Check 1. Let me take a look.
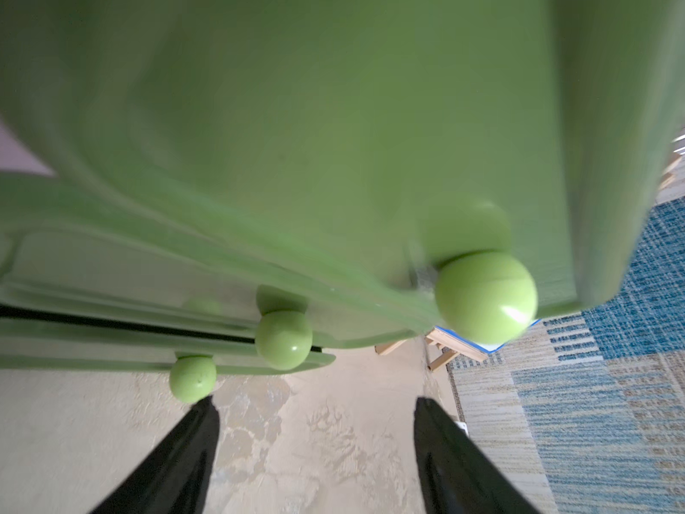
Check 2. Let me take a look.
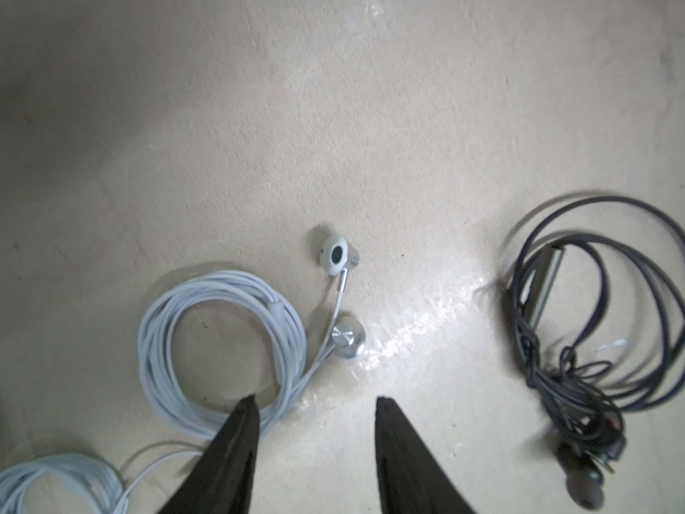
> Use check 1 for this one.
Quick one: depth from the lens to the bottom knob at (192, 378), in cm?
13.9
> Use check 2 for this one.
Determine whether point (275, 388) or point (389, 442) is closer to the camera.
point (389, 442)
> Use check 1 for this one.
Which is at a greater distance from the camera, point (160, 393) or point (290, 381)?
point (290, 381)
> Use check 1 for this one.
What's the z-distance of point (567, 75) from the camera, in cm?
4.1
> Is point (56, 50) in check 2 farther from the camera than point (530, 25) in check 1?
yes
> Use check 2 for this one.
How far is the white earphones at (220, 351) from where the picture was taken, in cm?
11.1
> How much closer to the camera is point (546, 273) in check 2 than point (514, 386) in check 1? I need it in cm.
48.1
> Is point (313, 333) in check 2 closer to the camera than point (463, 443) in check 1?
no
